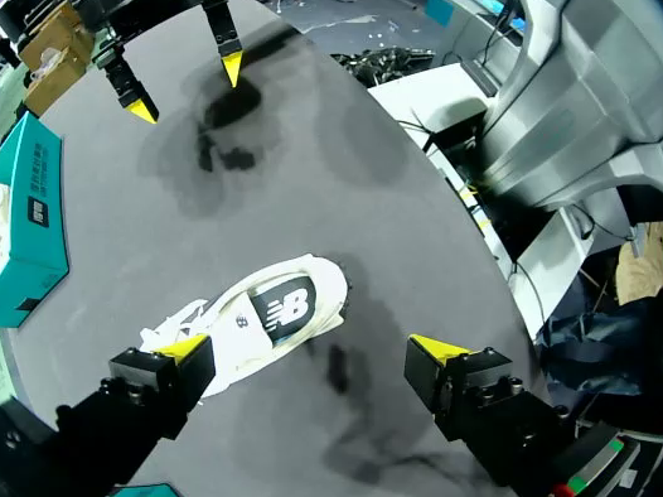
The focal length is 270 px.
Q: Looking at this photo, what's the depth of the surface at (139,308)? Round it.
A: That's 30 centimeters.
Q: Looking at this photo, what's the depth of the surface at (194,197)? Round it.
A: That's 34 centimeters.
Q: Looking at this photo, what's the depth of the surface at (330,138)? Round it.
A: That's 37 centimeters.
